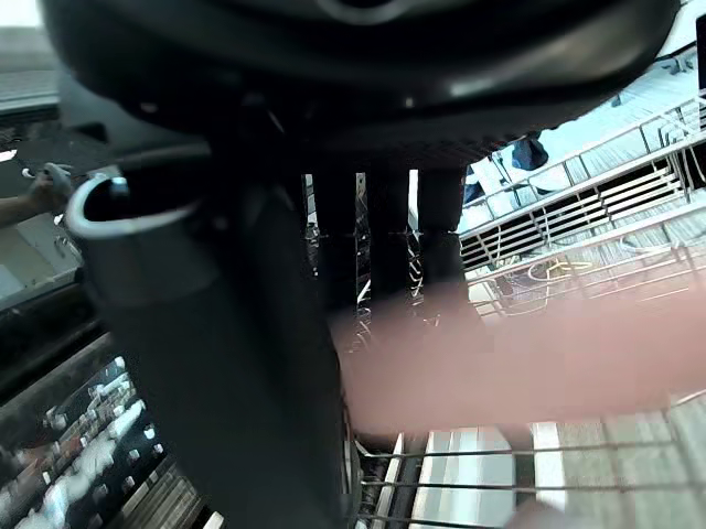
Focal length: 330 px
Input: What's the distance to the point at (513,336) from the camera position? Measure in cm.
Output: Roughly 16.8 cm.
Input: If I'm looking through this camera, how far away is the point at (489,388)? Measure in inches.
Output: It's about 4.6 in away.
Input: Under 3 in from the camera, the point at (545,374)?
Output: No.
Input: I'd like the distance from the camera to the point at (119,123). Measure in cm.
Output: About 5.2 cm.
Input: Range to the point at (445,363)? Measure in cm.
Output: The camera is 11.1 cm from the point at (445,363).
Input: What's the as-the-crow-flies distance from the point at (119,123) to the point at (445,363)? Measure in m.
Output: Approximately 0.104 m.
